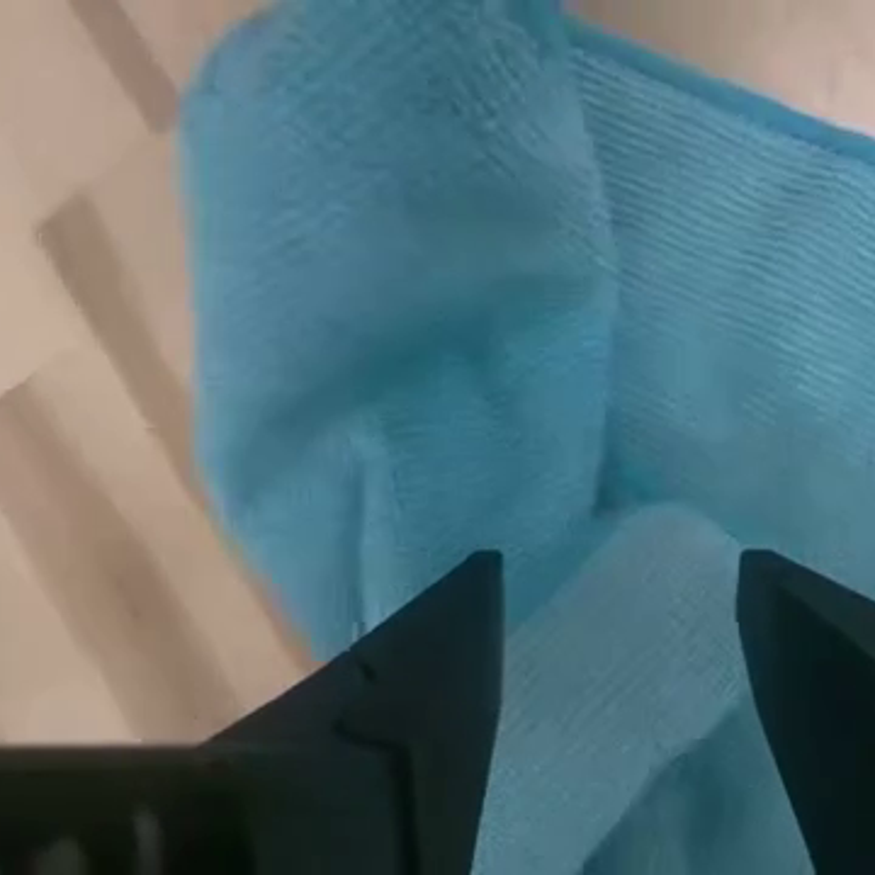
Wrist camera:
### Give the vertical distance between the gripper's pointing direction and the blue microfiber towel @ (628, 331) in the hand-mounted camera view.
The blue microfiber towel is 2.2 centimetres up.

### Sideways adjustment for the blue microfiber towel?
0.5 centimetres right, more or less.

### how far forward must the claw go to be level with the blue microfiber towel
Around 5.2 centimetres forward.

